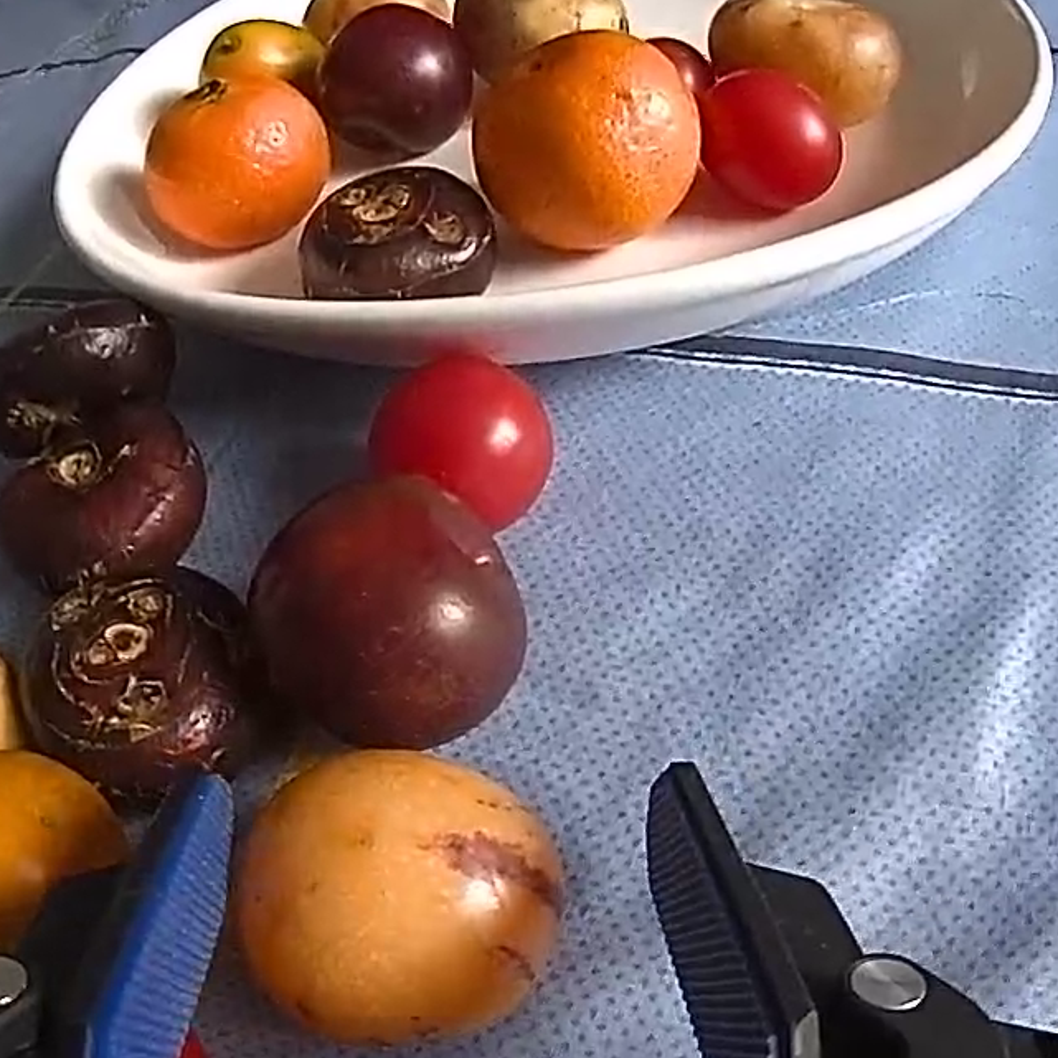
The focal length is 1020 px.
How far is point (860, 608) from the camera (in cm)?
15.0
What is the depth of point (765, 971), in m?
0.077
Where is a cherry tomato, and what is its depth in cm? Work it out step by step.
Pixel: (459, 423)
Edges: (387, 395), (549, 470)
Apparent size = sqrt((549 - 387)**2 + (470 - 395)**2) = 179 px
Actual size ~ 2.9 cm
Distance = focal length * actual size / apparent size = 1020 * 2.9 / 179 = 16.5 cm
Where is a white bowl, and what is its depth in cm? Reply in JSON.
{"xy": [662, 302], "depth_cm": 15.3}
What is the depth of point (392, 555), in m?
0.134
